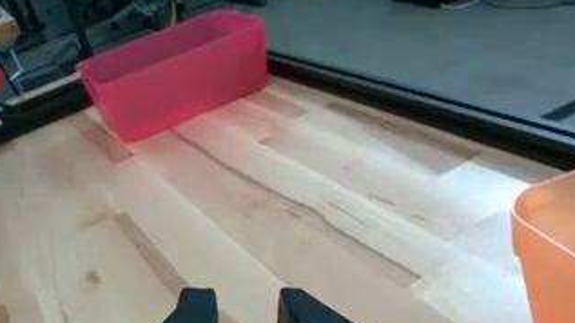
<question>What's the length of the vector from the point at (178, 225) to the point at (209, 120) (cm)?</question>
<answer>I get 15.4 cm.</answer>
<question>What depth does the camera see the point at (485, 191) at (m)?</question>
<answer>Looks like 0.342 m.</answer>
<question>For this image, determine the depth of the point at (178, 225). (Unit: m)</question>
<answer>The depth is 0.368 m.</answer>
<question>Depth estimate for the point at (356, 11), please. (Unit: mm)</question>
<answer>3269 mm, roughly.</answer>
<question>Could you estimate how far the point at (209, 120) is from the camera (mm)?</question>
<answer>Estimated at 502 mm.</answer>
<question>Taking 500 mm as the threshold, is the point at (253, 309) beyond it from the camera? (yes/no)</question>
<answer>no</answer>
